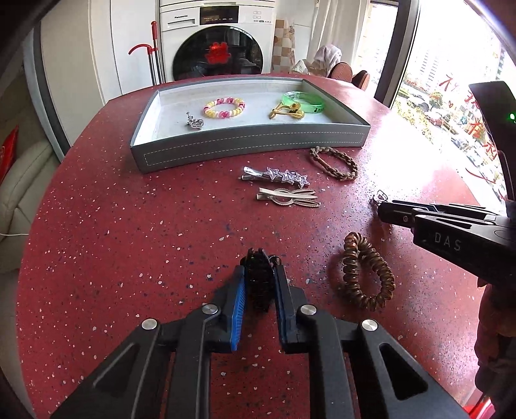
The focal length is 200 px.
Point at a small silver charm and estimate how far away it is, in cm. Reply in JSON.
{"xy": [192, 122], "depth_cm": 23.0}
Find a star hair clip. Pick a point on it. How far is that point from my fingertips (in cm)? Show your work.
Where the fingertips would meet: pixel (259, 272), depth ≈ 13.1 cm
Star hair clip: pixel (273, 175), depth ≈ 17.7 cm
Ahead = object depth − fingertip depth = 17.7 − 13.1 = 4.6 cm
Right of the fingertips ≈ 1.2 cm
Down from the fingertips ≈ -7.6 cm
Straight-line distance = √(ahead² + right² + down²) = √(4.6² + 1.2² + (-7.6)²) = 9.0 cm
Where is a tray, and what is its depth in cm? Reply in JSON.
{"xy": [162, 141], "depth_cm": 16.1}
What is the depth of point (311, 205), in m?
0.170
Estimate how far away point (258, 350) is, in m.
0.102
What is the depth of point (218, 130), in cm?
17.1
